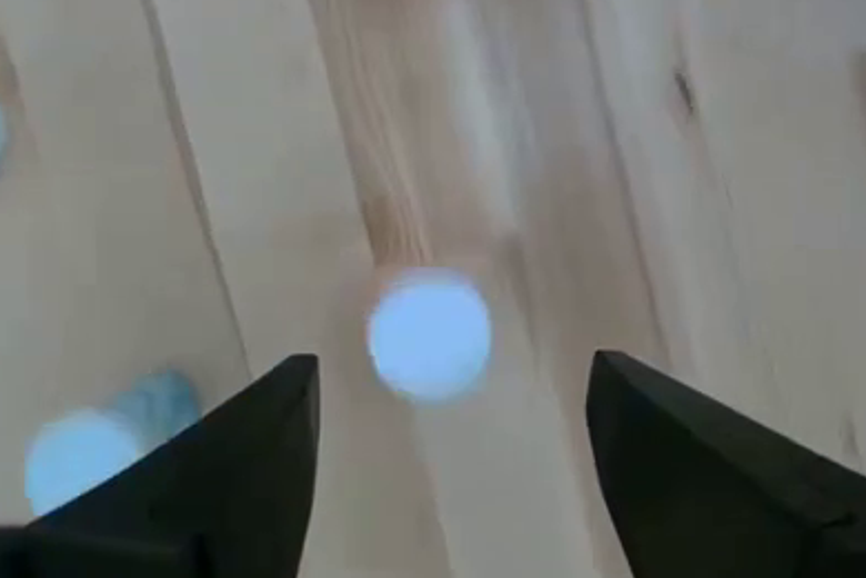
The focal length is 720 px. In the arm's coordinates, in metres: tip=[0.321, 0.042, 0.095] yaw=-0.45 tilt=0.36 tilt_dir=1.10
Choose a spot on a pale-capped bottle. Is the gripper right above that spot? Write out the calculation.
Pale-capped bottle: pixel (429, 336)
Where the gripper would land: (434, 348)
Gap right in the image ≈ 0.000 m
Gap up in the image ≈ 0.003 m
Image right, in the arm's axes = (cos(yaw), sin(yaw)) = (cos(-0.45), sin(-0.45)) = (0.900, -0.435)
Image up, in the arm's axes = (-sin(yaw), cos(yaw)) = (0.435, 0.900)
Move = gap right × image right + gap up × image up = 0.000 × (0.900, -0.435) + 0.003 × (0.435, 0.900) = (0.001, 0.003) m
Target = tip + move = (0.321, 0.042) + (0.001, 0.003) = (0.322, 0.045) m
Length of the move = √(0.001² + 0.003²) = 0.003 m
Lined up (within 0.02 m)? 0.003 < 0.02, so yes
